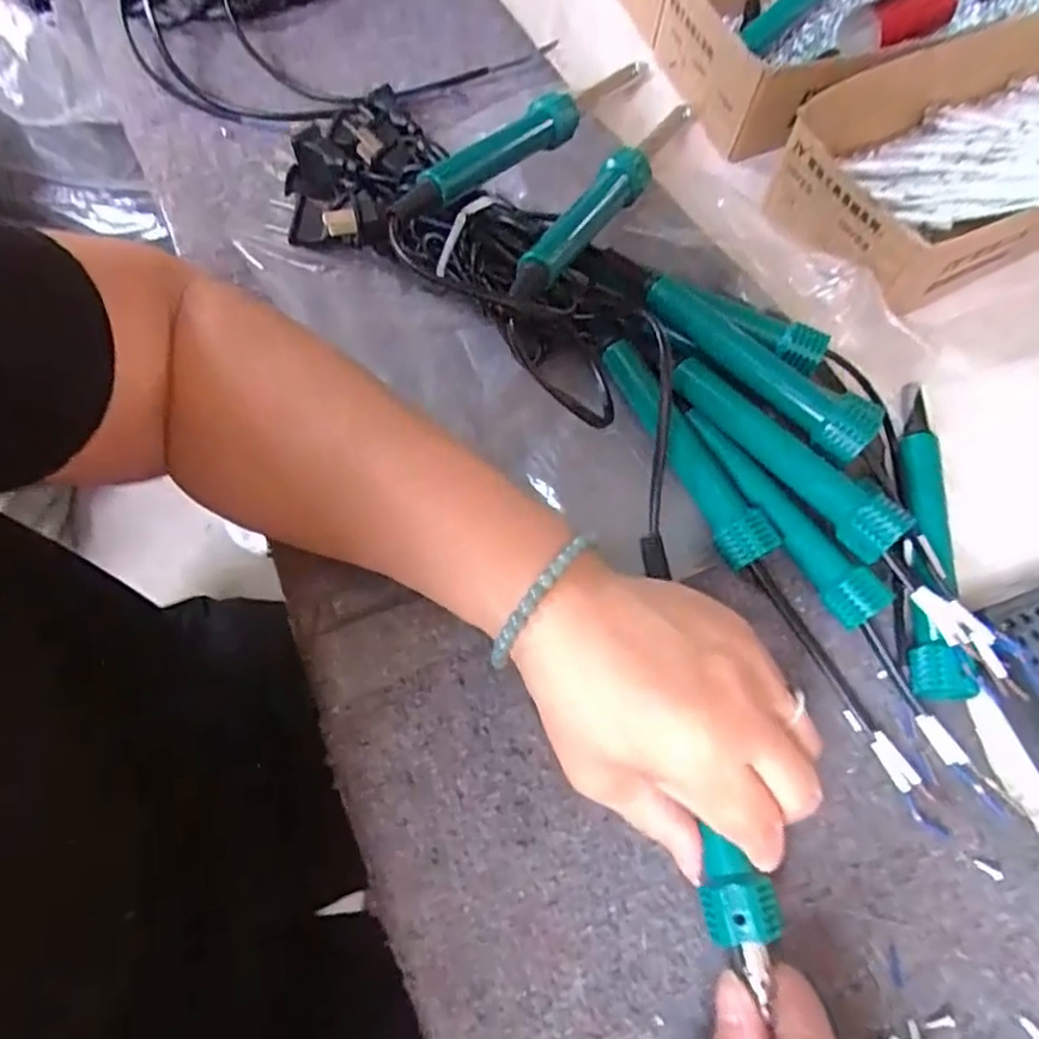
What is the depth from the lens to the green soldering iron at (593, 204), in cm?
34.6
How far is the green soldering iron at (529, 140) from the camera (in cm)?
35.5
